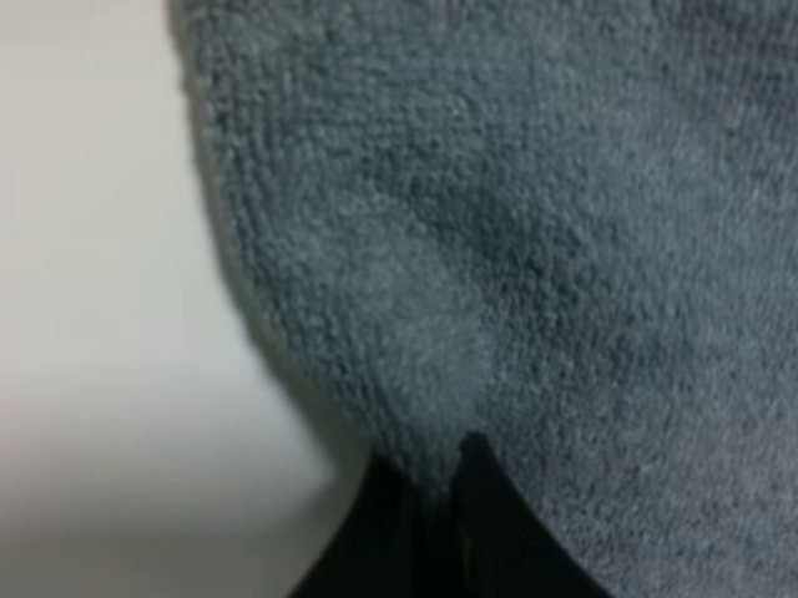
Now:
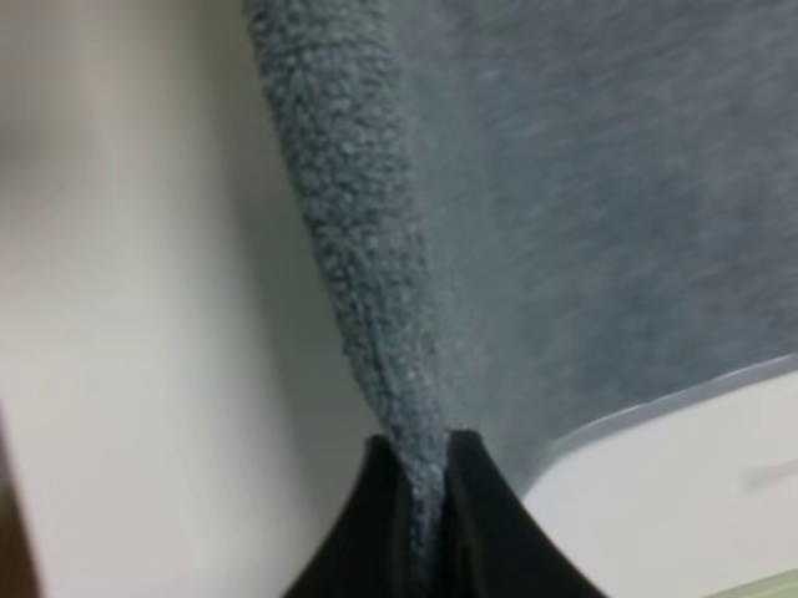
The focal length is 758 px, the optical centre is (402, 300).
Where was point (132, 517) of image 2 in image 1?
out of view
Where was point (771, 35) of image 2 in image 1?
out of view
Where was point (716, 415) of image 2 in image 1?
out of view
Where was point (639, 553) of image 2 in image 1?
out of view
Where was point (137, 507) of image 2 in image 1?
out of view
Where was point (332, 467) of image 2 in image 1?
out of view
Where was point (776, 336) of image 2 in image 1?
out of view
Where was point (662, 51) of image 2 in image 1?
out of view
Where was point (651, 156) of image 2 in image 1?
out of view
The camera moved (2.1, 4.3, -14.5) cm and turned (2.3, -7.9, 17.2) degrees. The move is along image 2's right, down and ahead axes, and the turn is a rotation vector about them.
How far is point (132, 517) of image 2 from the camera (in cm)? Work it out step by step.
Same point in image 1: out of view, so can't triangulate
Estimated depth ≈ 26.5 cm
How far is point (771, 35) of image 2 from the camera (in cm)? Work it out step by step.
Same point in image 1: out of view, so can't triangulate
Estimated depth ≈ 26.0 cm
